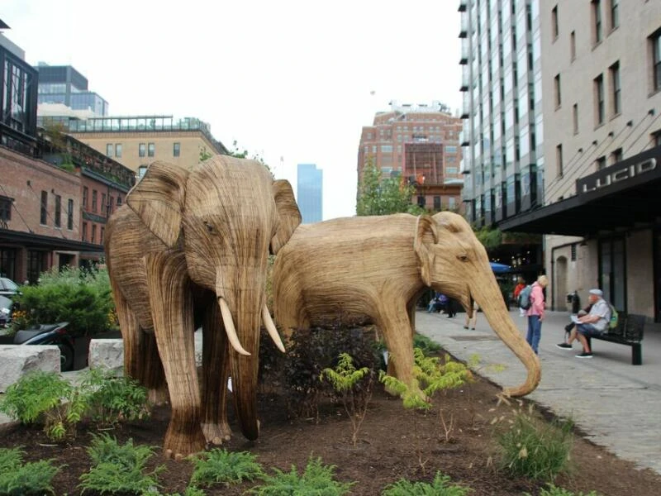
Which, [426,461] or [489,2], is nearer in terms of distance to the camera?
[426,461]

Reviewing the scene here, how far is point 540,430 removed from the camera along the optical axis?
435 cm

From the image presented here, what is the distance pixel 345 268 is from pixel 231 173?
2.95m

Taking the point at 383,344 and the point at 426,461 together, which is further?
the point at 383,344

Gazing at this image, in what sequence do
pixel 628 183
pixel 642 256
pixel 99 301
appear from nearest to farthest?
pixel 99 301
pixel 628 183
pixel 642 256

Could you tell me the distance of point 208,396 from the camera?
4852 mm

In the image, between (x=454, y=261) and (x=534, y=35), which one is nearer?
(x=454, y=261)

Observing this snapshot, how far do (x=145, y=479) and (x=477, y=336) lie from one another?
45.6 ft

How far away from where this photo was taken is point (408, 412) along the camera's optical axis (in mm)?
6156

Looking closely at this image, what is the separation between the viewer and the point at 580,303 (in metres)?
26.4

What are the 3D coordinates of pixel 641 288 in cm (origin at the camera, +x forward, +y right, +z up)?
(2080, 1070, -141)

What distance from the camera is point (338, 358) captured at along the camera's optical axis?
6.04 meters

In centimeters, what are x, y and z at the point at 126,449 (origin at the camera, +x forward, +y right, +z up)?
(404, -137, -134)

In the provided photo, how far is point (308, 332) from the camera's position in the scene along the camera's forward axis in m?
6.29

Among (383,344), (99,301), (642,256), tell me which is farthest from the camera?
(642,256)

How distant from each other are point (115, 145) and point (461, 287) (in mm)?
74011

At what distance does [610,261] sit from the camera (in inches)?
927

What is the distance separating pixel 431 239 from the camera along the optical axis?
261 inches

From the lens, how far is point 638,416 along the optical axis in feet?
22.0

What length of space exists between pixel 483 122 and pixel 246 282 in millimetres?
51050

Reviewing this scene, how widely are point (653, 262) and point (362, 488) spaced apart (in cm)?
1926

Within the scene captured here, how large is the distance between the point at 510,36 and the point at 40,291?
42.1 m

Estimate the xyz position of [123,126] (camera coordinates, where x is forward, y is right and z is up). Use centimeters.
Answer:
(7531, -2578, 1508)
